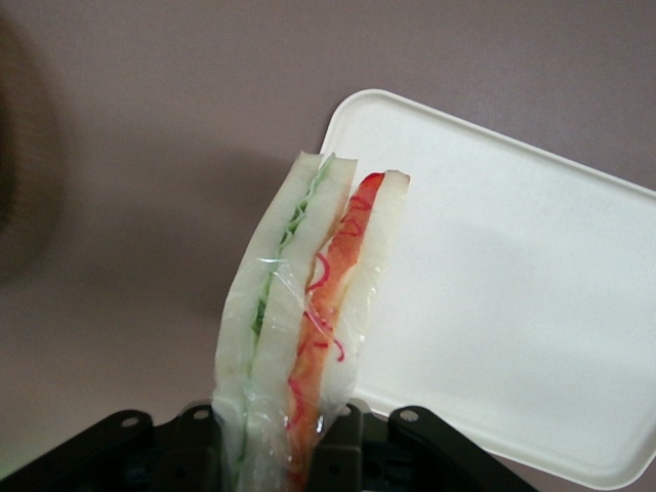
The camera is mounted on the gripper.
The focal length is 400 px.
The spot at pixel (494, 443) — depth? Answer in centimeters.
Its depth is about 38.2 cm.
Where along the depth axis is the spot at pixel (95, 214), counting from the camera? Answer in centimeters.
Looks like 35.7 cm.
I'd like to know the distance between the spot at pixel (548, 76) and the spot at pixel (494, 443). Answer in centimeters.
roughly 32.8 cm
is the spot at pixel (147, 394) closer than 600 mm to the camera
Yes.
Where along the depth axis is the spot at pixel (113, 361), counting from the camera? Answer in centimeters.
About 39.7 cm from the camera.
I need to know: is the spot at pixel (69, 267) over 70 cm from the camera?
No.
